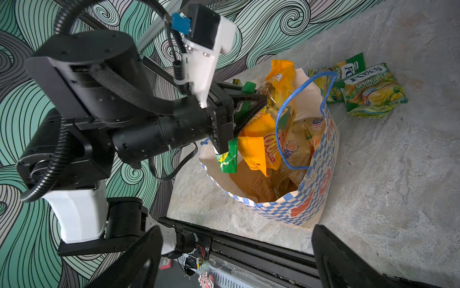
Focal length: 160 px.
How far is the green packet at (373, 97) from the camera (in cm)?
41.1
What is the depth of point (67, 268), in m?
0.59
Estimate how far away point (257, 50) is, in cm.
76.4
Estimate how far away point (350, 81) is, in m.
0.44
